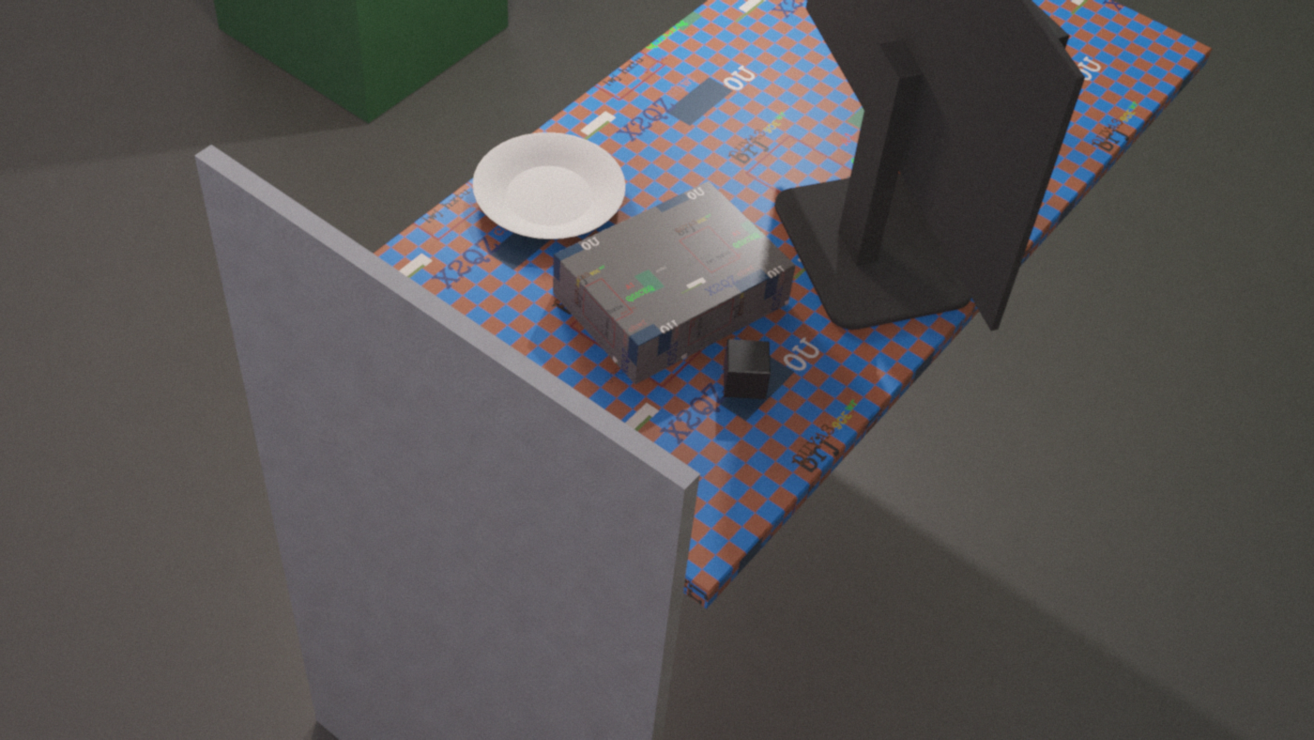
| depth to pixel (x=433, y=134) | 10 feet. |
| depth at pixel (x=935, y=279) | 6 feet. |
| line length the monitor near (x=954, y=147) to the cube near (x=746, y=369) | 1 foot. |
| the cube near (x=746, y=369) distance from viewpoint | 5 feet. |
